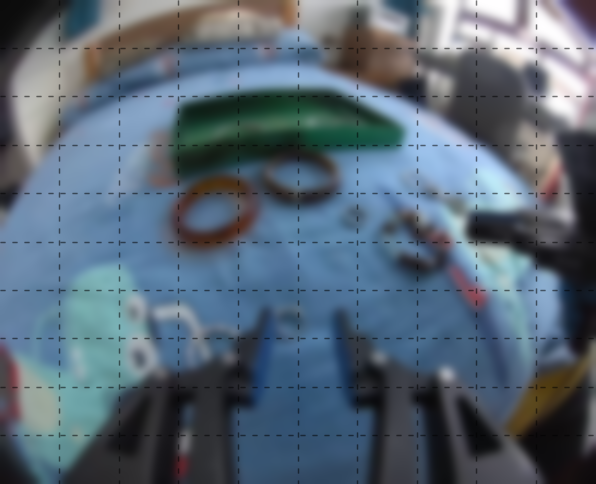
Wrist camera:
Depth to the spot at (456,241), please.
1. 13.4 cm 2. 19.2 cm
2
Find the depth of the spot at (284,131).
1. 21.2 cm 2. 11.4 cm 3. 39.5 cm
1
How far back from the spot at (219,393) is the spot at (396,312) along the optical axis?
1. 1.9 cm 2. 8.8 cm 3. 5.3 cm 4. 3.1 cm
2
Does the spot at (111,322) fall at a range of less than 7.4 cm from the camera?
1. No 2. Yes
1
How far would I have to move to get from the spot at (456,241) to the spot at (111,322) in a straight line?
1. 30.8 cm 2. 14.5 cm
1
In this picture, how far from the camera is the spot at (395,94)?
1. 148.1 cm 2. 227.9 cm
1
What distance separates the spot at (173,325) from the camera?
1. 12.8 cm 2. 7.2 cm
1
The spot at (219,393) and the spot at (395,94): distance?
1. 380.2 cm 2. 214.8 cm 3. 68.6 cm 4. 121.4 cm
2
